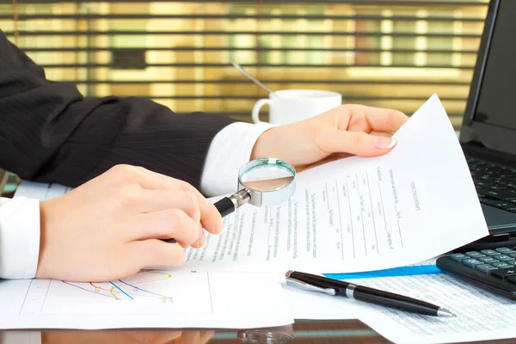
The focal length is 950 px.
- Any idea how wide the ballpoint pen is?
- Approximately 1.0 cm.
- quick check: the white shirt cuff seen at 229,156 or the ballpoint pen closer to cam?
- The ballpoint pen.
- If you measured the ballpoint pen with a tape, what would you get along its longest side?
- Approximately 12.3 cm.
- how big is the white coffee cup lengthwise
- Approximately 10.5 cm.
